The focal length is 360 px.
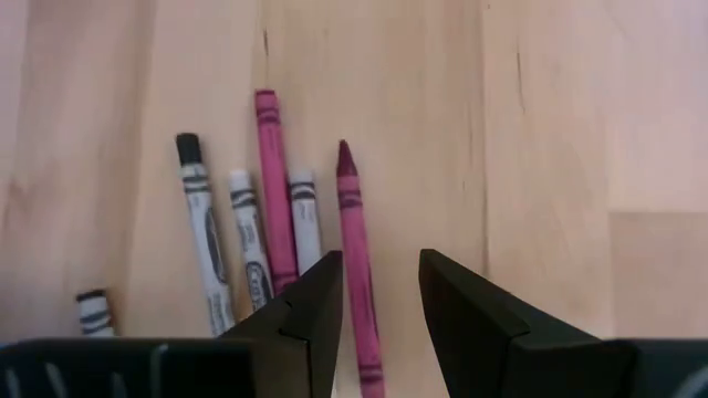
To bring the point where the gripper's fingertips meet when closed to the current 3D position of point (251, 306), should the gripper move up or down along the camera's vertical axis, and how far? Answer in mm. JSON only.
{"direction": "down", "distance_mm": 20}

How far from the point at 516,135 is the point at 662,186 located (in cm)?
5.8

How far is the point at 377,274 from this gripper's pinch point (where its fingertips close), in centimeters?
2.3

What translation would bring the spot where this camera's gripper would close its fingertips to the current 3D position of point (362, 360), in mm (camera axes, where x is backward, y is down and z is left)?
(-14, 37, 7)

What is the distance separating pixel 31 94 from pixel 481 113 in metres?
0.176

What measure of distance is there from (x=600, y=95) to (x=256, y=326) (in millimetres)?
150

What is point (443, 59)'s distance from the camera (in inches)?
5.52

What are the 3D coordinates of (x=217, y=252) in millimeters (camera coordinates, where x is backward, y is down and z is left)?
(-129, 19, 48)

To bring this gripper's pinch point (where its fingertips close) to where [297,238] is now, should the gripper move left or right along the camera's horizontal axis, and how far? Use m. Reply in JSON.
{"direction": "left", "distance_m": 0.030}

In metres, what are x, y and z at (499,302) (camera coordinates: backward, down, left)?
(-0.071, 0.020, -0.029)

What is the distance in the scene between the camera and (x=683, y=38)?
141 mm

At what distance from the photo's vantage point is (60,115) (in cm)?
13.9

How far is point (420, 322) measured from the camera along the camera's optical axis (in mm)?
129

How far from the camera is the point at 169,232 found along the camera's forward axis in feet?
0.438

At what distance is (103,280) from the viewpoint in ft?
0.432

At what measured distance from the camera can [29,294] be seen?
0.131m

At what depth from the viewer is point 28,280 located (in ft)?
0.433

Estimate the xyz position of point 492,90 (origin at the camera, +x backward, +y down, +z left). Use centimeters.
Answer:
(-13.9, -4.3, -5.5)

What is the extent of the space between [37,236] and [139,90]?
67 millimetres

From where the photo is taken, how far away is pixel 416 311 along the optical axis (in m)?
0.129

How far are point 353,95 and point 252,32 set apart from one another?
0.048 m

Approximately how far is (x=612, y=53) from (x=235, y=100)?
0.149 meters
